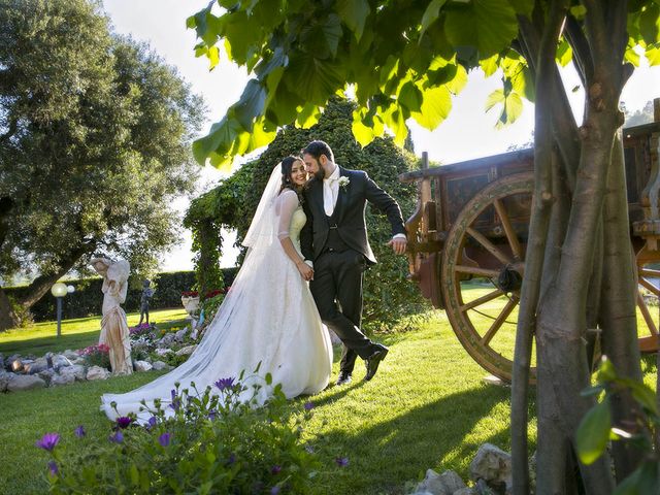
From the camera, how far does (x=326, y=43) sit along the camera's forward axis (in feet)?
4.80

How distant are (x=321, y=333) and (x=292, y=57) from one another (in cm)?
359

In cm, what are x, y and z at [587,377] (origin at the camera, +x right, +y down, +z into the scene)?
(77, 39, 174)

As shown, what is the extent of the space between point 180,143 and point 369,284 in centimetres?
1257

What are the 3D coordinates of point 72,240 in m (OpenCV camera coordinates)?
(-7.24, -0.19, 16.27)

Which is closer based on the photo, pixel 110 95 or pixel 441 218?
pixel 441 218

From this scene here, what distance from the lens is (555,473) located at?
5.66 feet

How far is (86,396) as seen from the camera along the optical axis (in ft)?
17.3

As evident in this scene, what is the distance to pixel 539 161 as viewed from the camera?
1848 mm

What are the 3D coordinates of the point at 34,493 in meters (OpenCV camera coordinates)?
(-0.80, 0.66, 1.56)

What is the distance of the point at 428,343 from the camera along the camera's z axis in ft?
22.2

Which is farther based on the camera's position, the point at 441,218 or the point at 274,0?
the point at 441,218

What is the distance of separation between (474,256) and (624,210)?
246cm

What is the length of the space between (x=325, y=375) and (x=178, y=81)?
15900 mm

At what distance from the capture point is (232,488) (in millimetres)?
1797

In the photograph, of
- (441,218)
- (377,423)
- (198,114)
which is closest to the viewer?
(377,423)

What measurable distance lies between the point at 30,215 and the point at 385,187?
1090 cm

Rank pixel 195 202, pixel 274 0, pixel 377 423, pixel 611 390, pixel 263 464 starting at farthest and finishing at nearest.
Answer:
pixel 195 202 → pixel 377 423 → pixel 263 464 → pixel 274 0 → pixel 611 390

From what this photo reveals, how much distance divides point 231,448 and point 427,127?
143 cm

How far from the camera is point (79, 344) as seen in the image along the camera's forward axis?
38.0 ft

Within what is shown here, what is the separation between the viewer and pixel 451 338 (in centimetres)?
707

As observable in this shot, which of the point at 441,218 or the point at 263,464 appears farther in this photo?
the point at 441,218

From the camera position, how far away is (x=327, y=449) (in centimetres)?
207
